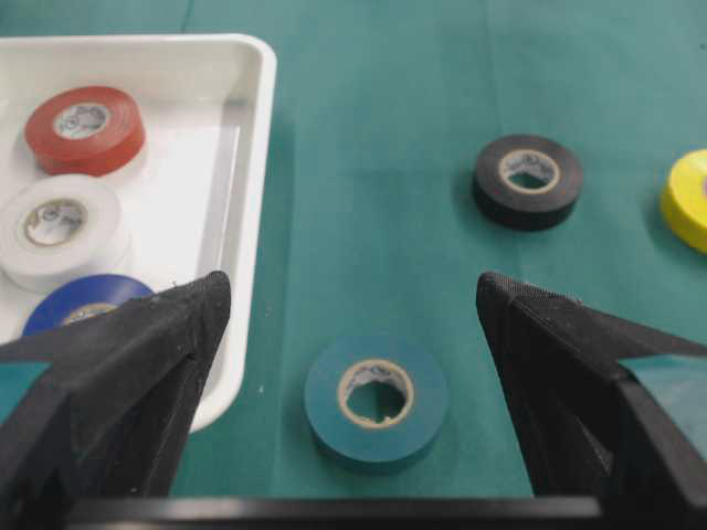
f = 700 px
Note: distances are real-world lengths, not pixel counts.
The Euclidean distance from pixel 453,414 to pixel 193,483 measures 13 cm.
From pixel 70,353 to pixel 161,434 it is 3 cm.
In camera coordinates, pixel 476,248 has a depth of 44 cm.
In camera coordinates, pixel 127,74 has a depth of 50 cm.
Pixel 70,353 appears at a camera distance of 11 cm.
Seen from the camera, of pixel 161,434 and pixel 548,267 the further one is pixel 548,267.
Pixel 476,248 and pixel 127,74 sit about 27 cm from each other.
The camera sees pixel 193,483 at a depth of 35 cm.
